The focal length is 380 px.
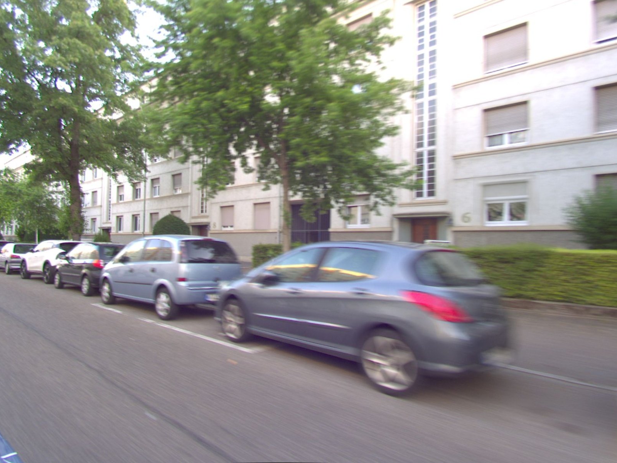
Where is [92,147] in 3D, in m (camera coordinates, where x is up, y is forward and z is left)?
(4.83, 21.99, 12.82)

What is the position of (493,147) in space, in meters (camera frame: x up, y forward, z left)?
(3.31, 16.16, -7.49)

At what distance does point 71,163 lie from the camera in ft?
78.1

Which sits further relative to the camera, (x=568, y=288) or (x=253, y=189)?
(x=253, y=189)

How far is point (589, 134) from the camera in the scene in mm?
14002

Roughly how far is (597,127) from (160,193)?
96.9 ft

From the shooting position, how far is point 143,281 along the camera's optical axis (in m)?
7.52

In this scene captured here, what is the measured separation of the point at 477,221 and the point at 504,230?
1.06 metres

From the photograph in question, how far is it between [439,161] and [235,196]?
1384 cm

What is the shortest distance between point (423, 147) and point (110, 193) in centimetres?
3493

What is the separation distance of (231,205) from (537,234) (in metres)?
18.1

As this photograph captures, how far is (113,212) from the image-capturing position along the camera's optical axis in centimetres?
3886

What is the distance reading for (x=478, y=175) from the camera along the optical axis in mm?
16248

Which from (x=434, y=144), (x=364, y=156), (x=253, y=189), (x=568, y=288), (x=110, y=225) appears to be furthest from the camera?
(x=110, y=225)

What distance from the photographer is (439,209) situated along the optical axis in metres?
17.3

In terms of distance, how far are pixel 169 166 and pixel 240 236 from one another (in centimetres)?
1099

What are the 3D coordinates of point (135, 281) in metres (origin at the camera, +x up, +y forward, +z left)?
(-1.00, 7.64, 3.55)

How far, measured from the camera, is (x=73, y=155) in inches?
936

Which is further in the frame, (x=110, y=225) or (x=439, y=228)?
(x=110, y=225)

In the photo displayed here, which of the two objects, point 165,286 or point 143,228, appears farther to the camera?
point 143,228

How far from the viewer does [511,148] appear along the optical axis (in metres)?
15.5

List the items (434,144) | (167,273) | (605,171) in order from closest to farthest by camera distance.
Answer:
(167,273) < (605,171) < (434,144)

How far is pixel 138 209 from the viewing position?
3522cm
